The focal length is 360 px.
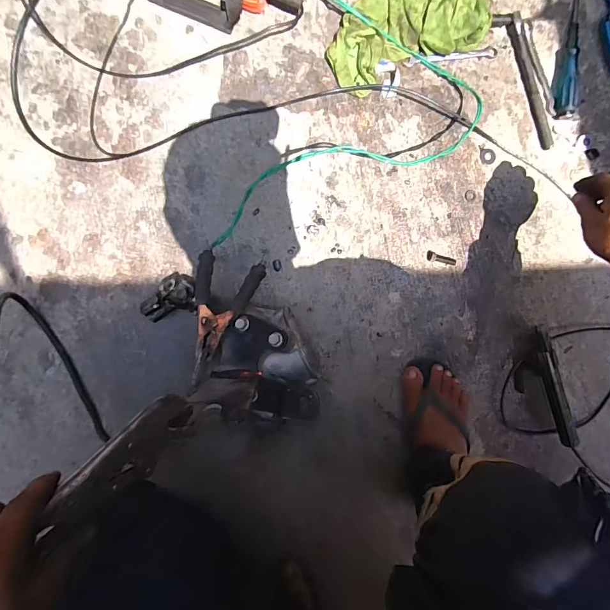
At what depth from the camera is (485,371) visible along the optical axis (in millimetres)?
609

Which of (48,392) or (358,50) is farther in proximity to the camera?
(48,392)

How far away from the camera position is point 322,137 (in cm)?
57.5

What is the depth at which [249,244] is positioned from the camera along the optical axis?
0.593 m

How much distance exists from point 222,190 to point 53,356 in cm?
36.3

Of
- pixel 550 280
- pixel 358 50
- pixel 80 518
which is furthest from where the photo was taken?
pixel 550 280

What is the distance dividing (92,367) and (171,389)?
123 millimetres

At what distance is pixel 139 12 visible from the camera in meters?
0.568

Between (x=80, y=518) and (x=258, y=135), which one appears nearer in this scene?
(x=80, y=518)

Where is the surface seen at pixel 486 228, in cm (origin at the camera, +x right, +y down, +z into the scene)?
(31.2, -13.2, 58.1)

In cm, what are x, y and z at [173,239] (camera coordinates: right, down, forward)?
(-20.4, -10.9, 59.8)

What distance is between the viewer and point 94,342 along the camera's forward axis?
0.618 meters

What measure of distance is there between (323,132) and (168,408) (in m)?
0.456

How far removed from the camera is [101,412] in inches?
24.74

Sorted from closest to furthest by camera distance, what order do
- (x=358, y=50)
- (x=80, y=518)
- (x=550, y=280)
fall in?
(x=80, y=518) → (x=358, y=50) → (x=550, y=280)

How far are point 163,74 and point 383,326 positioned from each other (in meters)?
0.543

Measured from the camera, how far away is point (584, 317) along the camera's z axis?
59.8 centimetres

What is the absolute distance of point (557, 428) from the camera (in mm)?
567

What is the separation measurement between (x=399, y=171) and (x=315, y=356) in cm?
33.5

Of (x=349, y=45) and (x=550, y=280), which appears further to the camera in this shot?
(x=550, y=280)

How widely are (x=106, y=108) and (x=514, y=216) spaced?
0.688 m

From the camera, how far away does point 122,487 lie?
38.6 cm

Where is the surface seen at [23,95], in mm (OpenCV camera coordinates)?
(-432, -330, 588)
